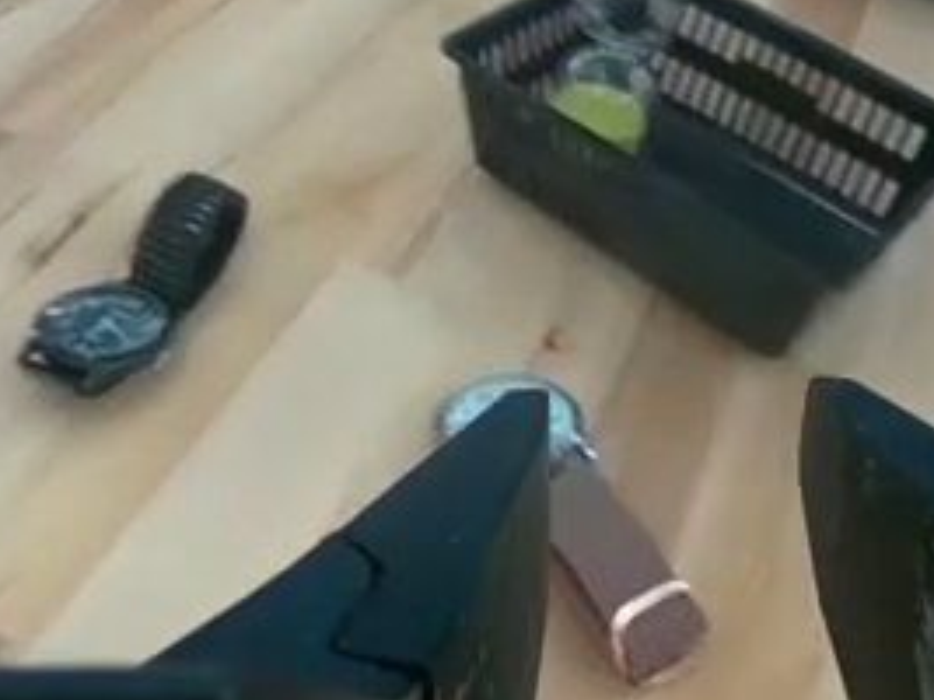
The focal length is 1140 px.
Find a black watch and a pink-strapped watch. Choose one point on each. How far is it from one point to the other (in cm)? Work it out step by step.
Black watch: at (134, 285), depth ≈ 32.6 cm
Pink-strapped watch: at (578, 512), depth ≈ 29.0 cm
Offset across the image ≈ 14.0 cm
Depth offset = 32.6 − 29.0 = 3.6 cm
Total distance = √(offset across the image² + depth offset²) = √(14.0² + 3.6²) = 14.5 cm
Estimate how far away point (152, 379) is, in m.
0.32
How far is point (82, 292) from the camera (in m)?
0.32
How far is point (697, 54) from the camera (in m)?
0.44
